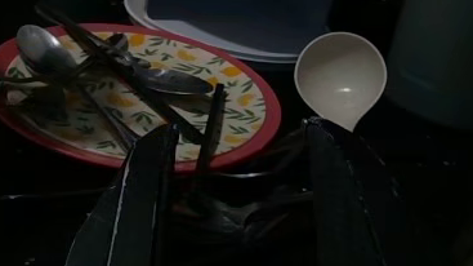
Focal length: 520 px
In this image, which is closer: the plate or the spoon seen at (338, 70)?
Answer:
the plate
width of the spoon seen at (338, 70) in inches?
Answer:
around 2.8 inches
